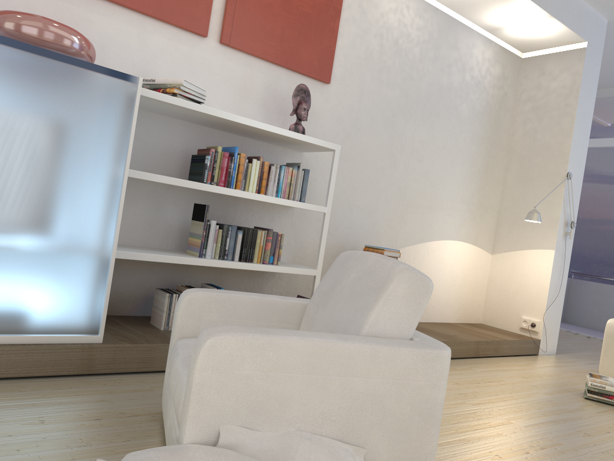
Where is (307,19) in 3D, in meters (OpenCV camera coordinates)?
(0.00, -1.64, 4.13)

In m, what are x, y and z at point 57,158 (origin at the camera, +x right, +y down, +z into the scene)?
(-1.20, -0.34, 2.56)

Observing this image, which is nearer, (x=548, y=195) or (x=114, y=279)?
(x=114, y=279)

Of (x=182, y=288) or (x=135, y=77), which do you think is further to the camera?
(x=182, y=288)

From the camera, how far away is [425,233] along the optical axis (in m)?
5.27

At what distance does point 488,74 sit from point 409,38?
4.07 feet

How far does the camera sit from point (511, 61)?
5862 millimetres

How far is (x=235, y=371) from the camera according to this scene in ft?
5.24

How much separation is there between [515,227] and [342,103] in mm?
2593

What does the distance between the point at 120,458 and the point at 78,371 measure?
0.92 m

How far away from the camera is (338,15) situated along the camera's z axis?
14.1 feet

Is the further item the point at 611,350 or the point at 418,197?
the point at 418,197

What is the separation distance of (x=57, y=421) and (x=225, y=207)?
80.2 inches

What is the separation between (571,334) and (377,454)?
6877 millimetres

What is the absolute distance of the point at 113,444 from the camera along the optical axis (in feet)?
6.58

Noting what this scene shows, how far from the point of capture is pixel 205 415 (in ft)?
5.17

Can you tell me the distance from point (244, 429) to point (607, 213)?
456 inches

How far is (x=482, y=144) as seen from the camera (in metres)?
5.69

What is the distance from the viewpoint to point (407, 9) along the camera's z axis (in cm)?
482

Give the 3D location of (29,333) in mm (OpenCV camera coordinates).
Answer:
(-1334, 495, 2557)

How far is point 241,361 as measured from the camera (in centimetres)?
160

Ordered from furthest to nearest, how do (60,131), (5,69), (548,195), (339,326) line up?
1. (548,195)
2. (60,131)
3. (5,69)
4. (339,326)

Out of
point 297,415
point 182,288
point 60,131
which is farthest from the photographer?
point 182,288
